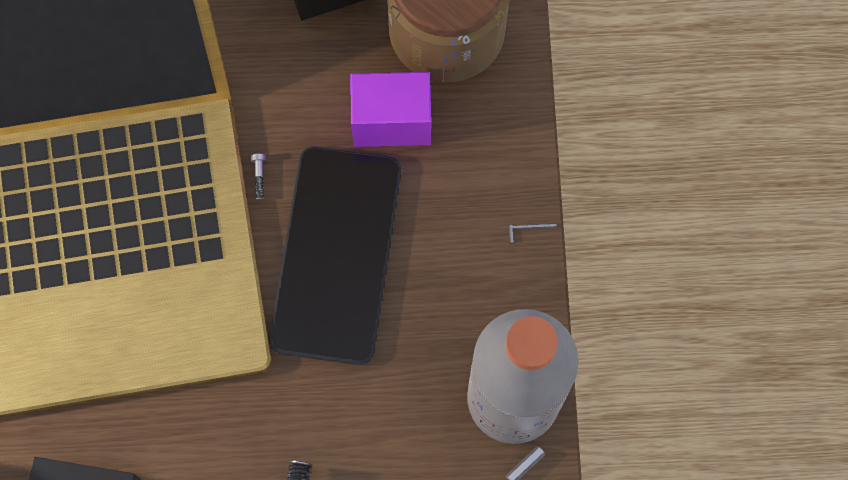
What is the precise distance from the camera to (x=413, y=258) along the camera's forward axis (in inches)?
45.83

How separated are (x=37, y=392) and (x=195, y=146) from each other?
0.680ft

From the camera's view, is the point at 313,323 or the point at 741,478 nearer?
the point at 313,323

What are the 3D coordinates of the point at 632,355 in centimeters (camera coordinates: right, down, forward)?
(26.8, 14.8, 207.9)

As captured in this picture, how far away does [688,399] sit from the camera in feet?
6.77

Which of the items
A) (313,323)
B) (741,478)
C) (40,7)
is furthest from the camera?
(741,478)

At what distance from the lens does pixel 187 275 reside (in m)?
1.15

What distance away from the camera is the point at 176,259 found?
45.27 inches

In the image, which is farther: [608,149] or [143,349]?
[608,149]

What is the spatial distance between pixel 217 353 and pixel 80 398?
99 millimetres

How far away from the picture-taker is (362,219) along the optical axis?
3.816 feet

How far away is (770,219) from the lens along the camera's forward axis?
2.13 meters

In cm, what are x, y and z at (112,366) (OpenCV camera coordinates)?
(-21.7, 8.8, 113.0)

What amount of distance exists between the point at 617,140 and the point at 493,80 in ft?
3.21

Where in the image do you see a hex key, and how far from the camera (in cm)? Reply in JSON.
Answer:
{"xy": [527, 227], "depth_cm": 116.7}

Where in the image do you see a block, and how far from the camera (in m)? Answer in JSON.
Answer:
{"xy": [391, 109], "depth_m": 1.138}

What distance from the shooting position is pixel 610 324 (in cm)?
208.9

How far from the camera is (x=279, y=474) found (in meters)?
1.12

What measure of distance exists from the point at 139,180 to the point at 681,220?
110.4 cm
